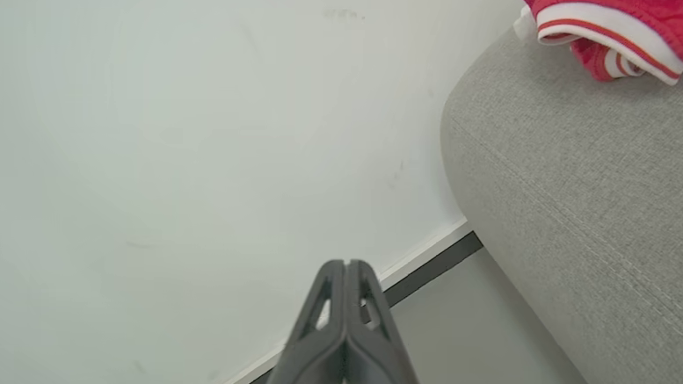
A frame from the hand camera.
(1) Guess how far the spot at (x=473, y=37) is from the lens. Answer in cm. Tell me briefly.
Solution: 57.4 centimeters or so.
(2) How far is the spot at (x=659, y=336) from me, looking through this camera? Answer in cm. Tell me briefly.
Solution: 18.8 centimeters from the camera.
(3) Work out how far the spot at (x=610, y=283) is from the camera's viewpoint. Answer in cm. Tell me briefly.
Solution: Depth: 21.8 centimeters.
